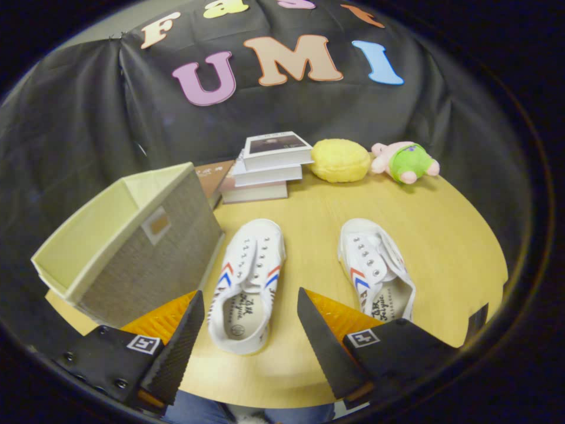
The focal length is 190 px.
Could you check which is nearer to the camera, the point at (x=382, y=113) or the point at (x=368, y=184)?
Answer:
The point at (x=368, y=184)
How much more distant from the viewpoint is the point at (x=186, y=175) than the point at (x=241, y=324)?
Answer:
0.071 meters
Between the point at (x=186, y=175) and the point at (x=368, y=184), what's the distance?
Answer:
0.436 meters
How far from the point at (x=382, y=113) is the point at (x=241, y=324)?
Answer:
0.932 meters
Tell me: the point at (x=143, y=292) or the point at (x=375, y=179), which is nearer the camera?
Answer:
The point at (x=143, y=292)
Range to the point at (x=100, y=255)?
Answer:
0.102 meters
